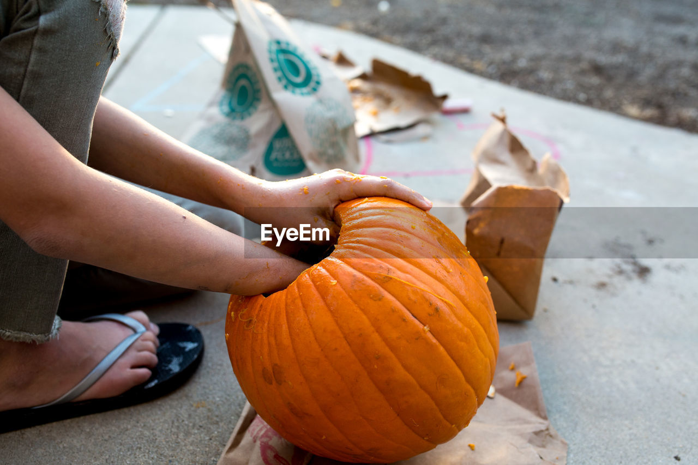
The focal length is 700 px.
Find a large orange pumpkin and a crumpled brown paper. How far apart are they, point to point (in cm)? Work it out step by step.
Large orange pumpkin: at (370, 340), depth ≈ 62.0 cm
Crumpled brown paper: at (512, 217), depth ≈ 89.1 cm
Offset in the image plane ≈ 22.0 cm
Depth offset = 89.1 − 62.0 = 27.1 cm
Total distance = √(offset in the image plane² + depth offset²) = √(22.0² + 27.1²) = 34.9 cm
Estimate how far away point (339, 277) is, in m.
0.635
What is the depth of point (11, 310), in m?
0.691
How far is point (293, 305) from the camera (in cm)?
63.8
